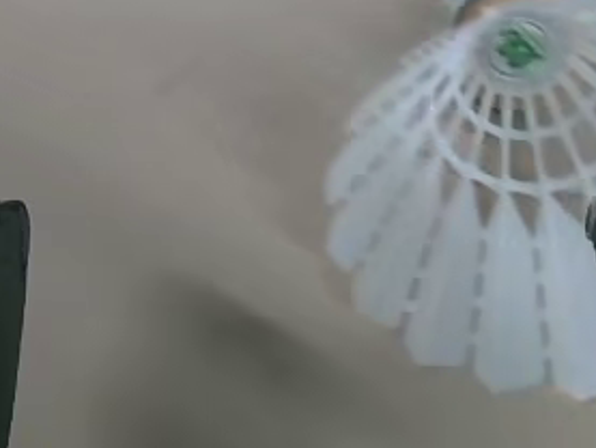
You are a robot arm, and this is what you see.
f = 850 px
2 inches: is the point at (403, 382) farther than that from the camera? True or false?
True

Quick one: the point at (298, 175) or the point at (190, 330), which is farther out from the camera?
The point at (298, 175)

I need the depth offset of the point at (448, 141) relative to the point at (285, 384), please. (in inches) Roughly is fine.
About 1 inch

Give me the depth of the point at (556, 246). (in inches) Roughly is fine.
About 5 inches

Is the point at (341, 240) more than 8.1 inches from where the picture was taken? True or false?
False

